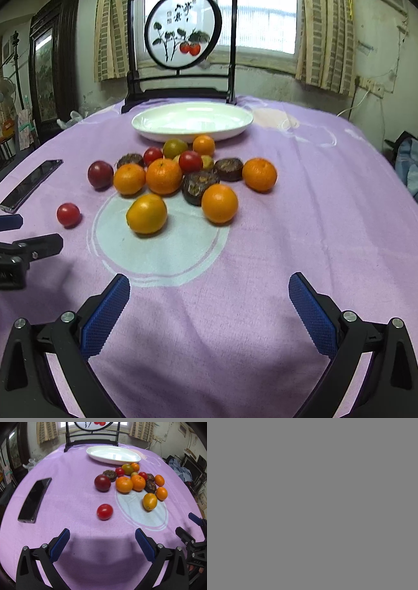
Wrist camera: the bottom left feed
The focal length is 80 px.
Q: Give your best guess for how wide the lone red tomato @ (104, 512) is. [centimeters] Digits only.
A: 3
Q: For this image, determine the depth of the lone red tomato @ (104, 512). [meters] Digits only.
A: 0.13
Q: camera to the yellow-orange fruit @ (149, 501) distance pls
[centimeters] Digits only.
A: 15
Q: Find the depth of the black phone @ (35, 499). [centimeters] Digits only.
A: 16
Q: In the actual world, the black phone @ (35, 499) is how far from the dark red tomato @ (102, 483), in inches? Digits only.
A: 7
